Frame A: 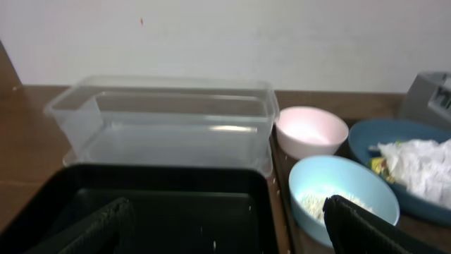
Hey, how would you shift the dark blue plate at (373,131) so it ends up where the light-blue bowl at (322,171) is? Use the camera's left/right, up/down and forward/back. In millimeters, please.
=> 130 millimeters to the left, 55 millimeters down and 89 millimeters back.
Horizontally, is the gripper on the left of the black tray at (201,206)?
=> No.
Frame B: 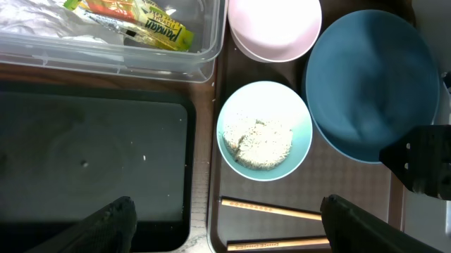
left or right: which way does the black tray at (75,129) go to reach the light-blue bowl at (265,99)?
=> Right.
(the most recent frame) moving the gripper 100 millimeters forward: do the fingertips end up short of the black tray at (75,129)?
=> Yes.
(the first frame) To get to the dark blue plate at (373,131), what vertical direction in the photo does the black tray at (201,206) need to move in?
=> Up.
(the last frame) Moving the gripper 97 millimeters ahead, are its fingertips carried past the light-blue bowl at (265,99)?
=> No.
